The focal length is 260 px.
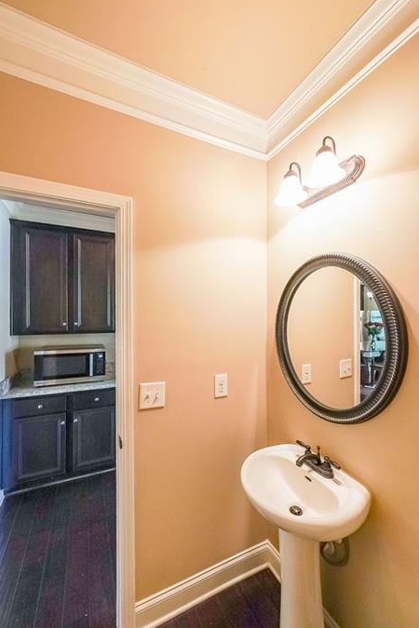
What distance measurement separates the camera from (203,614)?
4.42 ft

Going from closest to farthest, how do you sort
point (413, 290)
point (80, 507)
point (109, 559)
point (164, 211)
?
1. point (413, 290)
2. point (164, 211)
3. point (109, 559)
4. point (80, 507)

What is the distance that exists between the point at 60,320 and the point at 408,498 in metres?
2.86

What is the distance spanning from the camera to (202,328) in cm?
146

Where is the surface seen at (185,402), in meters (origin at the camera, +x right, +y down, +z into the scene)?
(-0.13, 0.49, 1.40)

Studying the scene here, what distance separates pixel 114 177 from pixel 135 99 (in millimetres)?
411

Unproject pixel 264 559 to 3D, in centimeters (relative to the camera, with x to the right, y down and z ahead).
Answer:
(35, 158, 165)

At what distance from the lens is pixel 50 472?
91.2 inches

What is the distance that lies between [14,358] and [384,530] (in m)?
3.27

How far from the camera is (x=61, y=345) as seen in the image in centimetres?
283

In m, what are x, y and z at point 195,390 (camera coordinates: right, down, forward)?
(-0.08, 0.43, 1.43)

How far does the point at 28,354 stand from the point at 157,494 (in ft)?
7.67

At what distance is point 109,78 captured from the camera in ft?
4.00

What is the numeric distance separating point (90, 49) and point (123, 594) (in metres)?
2.53

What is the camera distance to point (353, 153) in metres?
1.20

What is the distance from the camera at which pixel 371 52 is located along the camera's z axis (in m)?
1.12

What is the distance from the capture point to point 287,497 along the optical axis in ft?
4.22

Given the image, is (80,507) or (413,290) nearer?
(413,290)

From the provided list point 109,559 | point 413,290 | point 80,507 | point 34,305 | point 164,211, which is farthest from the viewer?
point 34,305

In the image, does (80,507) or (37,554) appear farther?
(80,507)

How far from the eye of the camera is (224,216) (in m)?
1.55

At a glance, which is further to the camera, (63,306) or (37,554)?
(63,306)

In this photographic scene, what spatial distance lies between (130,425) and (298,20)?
1.88 metres
